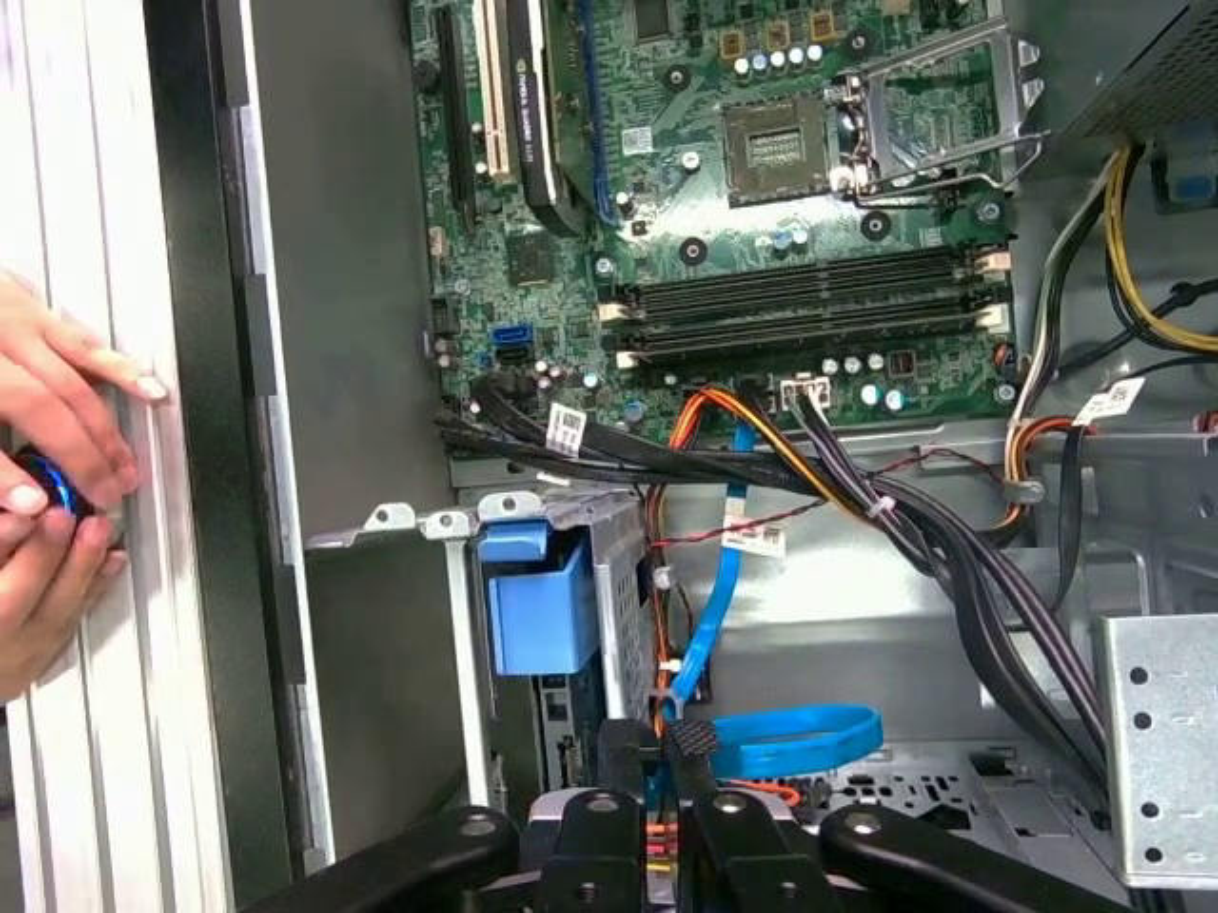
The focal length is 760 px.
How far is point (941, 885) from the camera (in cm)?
9.7
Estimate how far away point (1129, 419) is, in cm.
21.6
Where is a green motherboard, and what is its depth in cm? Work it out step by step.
Pixel: (649, 238)
Edge pixels: (429, 224), (1005, 200)
Size in pixels = √((1005 − 429)² + (224 − 200)²) = 576 px
Physical size ≈ 24.4 cm
Depth = focal length × physical size ÷ size in pixels = 760 × 24.4 ÷ 576 = 32.2 cm
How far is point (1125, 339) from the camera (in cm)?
29.4
